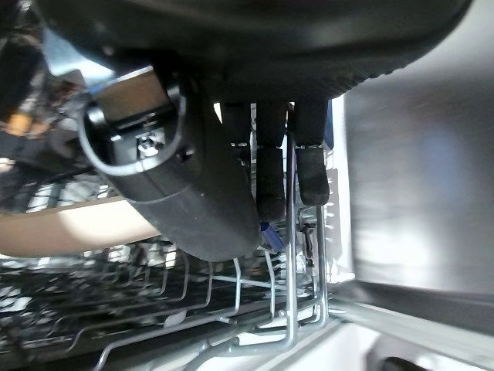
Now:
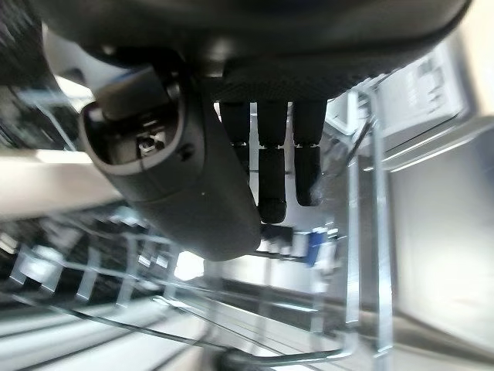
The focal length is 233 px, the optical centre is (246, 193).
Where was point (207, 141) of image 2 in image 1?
on the gripper
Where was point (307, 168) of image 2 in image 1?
moved
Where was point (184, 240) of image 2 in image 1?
on the gripper
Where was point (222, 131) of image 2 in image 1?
on the gripper
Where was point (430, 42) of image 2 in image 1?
on the gripper
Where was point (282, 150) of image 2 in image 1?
moved
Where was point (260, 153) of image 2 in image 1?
moved
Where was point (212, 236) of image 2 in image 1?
on the gripper
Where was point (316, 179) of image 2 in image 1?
moved
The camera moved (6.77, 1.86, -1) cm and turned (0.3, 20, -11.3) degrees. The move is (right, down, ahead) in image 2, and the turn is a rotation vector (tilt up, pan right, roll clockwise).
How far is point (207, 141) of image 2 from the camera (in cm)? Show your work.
Same point in image 1: it moves with the camera, so can't triangulate
Estimated depth ≈ 5.9 cm
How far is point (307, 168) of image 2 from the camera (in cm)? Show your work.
Same point in image 1: it moved, so can't triangulate
Estimated depth ≈ 13.4 cm
